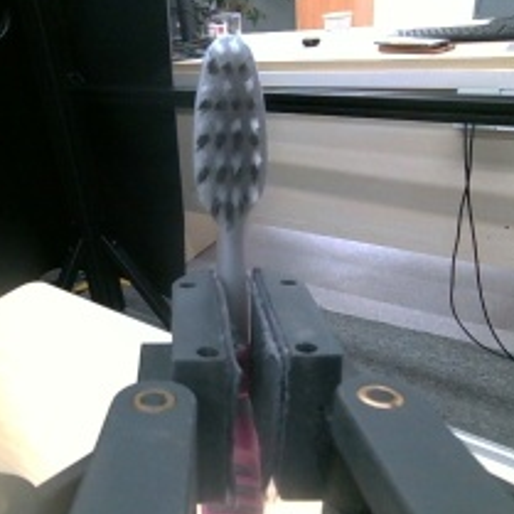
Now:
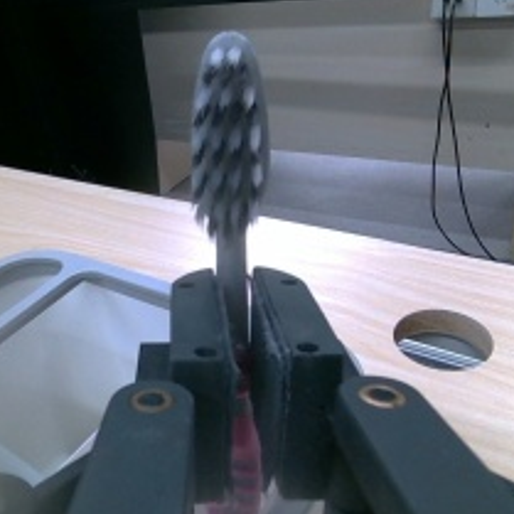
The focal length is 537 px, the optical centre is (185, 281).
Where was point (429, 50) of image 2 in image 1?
[451, 153]
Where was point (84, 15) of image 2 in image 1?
[124, 105]
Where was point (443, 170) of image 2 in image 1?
[463, 265]
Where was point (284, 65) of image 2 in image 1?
[310, 154]
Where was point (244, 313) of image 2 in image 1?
on the gripper
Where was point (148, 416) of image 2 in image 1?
on the gripper
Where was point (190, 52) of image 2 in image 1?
hidden
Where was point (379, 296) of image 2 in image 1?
hidden
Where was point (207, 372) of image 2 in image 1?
on the gripper
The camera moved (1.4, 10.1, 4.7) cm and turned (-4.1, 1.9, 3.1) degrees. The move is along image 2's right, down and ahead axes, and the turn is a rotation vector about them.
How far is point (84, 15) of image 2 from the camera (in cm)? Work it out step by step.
In image 1: (124, 105)
Lens distortion: small
With the camera's turn undone = (124, 105) rotated by (4.1, -1.9, -3.1) degrees = (93, 65)
Disparity in y = 65 - 15 = 50 px
Pixels from centre = 65 - 281 = -216 px
Depth = (focal length · move down - pixels from centre · move ahead) / disparity = (537 · 10.1 - (-216) · 4.7) / 50 = (5423.7 - (-1015.2)) / 50 = 6438.9 / 50 = 128.8 cm
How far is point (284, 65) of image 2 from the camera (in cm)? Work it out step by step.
In image 1: (310, 154)
Lens distortion: small
With the camera's turn undone = (310, 154) rotated by (4.1, -1.9, -3.1) degrees = (286, 107)
Disparity in y = 107 - 65 = 42 px
Pixels from centre = 107 - 281 = -174 px
Depth = (focal length · move down - pixels from centre · move ahead) / disparity = (537 · 10.1 - (-174) · 4.7) / 42 = (5423.7 - (-817.8)) / 42 = 6241.5 / 42 = 148.6 cm
